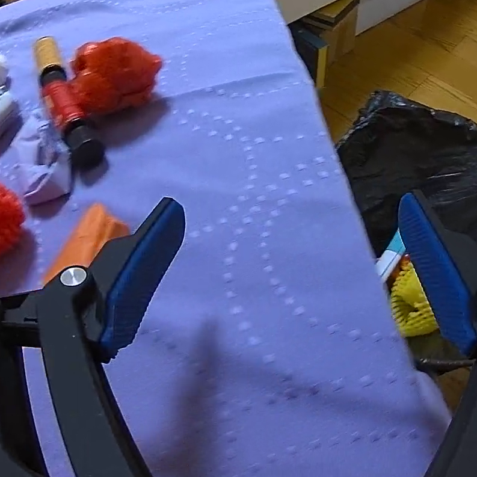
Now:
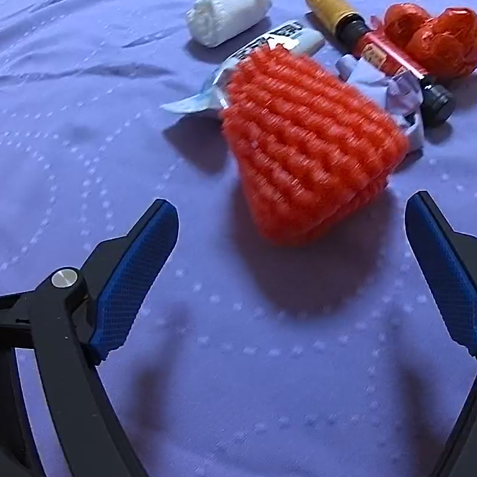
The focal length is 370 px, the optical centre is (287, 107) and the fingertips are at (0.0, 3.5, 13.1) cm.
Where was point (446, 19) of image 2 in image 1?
[88, 58]
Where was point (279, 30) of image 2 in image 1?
out of view
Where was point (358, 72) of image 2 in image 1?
[23, 129]
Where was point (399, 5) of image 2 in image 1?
[83, 46]
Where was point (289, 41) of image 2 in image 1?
out of view
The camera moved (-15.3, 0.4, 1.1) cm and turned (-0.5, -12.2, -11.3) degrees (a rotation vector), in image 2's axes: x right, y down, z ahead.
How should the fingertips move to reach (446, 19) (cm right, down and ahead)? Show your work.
Same point in image 1: (88, 58)
Lens distortion: too large to triangulate
Depth by eye ≈ 19.4 cm
Right of the camera ≈ 9.1 cm
Down from the camera ≈ -5.0 cm
Offset = (right, down, depth) − fingertips = (9.1, -5.0, 19.4) − (0.0, 3.5, 13.1) = (9.1, -8.5, 6.3) cm
Between the fingers? no
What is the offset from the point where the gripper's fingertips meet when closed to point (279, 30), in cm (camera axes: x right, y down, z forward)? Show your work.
Same point in image 1: out of view, so can't triangulate
Depth by eye ≈ 22.0 cm
Right of the camera = (x − centre x) × depth / focal length = (279 − 287) × 22.0 / 370 = -0.5 cm
Down from the camera = (y − centre y) × depth / focal length = (30 − 107) × 22.0 / 370 = -4.6 cm
Offset = (right, down, depth) − fingertips = (-0.5, -4.6, 22.0) − (0.0, 3.5, 13.1) = (-0.5, -8.1, 8.9) cm
Between the fingers? no
